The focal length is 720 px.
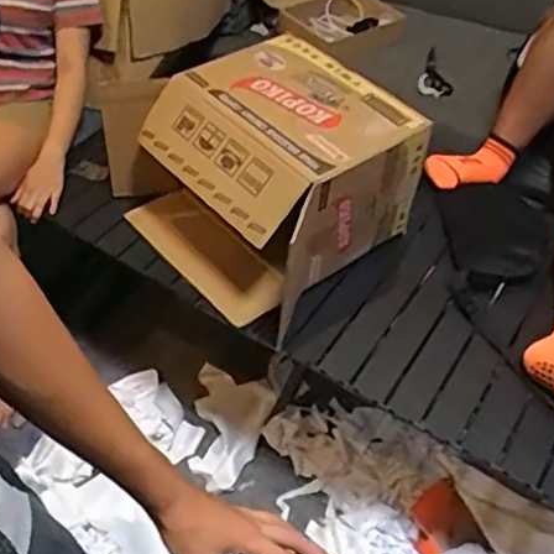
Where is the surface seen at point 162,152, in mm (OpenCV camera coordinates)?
(-191, -208, 1191)

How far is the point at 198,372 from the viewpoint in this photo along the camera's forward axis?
65.45 inches

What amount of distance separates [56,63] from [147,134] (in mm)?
426

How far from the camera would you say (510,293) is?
1.237 meters

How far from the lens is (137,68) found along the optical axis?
159.3cm

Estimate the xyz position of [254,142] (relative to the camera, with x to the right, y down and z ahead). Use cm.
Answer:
(-3.6, -21.0, 111.9)

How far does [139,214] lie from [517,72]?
3.185 ft

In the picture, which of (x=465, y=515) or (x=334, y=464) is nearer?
(x=465, y=515)

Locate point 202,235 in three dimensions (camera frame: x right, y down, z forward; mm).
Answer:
(-140, -77, 1336)

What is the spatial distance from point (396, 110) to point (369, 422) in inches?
28.59

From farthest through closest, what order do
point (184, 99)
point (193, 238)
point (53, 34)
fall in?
point (53, 34)
point (193, 238)
point (184, 99)

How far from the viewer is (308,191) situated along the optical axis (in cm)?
106.3

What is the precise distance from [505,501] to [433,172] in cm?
64.2

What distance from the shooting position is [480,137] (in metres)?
1.817

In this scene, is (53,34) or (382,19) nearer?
(53,34)

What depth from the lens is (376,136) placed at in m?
1.168

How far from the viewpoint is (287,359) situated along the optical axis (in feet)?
5.459

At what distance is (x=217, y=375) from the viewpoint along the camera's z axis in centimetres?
166.5

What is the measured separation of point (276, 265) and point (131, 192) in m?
0.337

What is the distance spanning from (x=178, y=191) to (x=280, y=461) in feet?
1.990

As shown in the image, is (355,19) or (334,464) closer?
(334,464)

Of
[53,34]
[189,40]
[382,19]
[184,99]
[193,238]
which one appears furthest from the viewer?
[382,19]

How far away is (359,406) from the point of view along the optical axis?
164.3 cm
